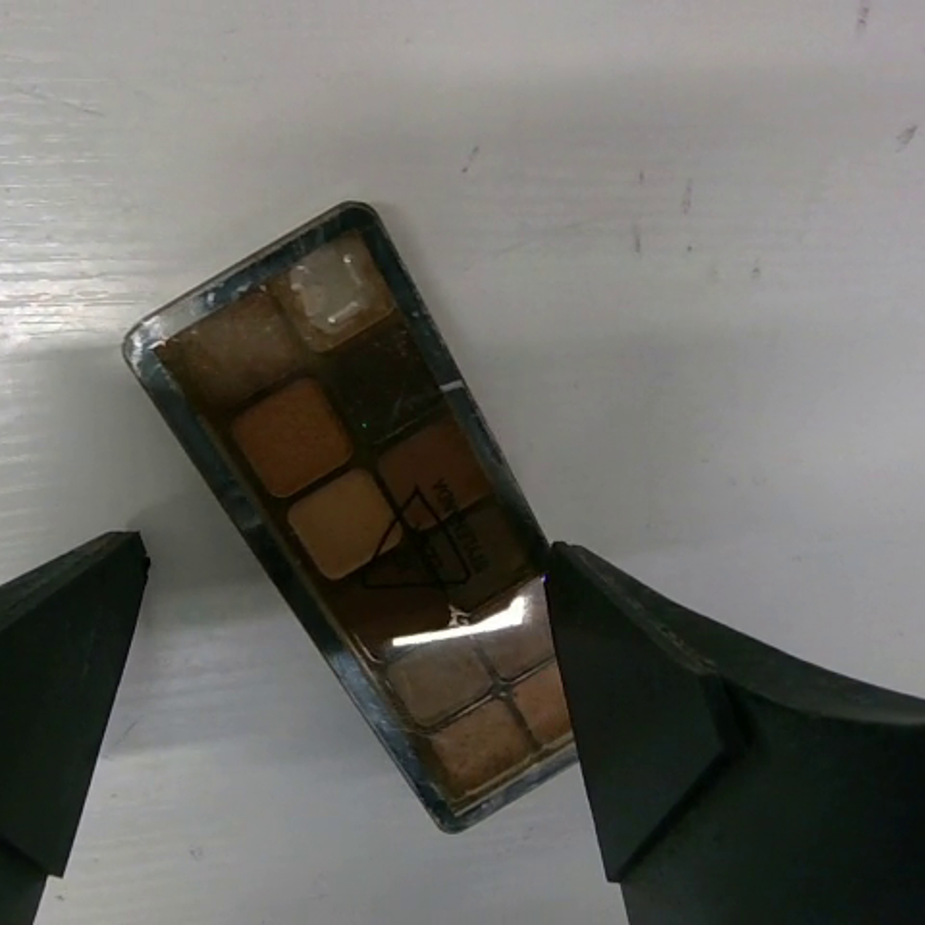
Need depth of the long eyeshadow palette at pixel (361, 511) from the camera. Answer: The long eyeshadow palette at pixel (361, 511) sits about 0.152 m away.
Width of the long eyeshadow palette at pixel (361, 511) greater than 0.1 m? Answer: No.
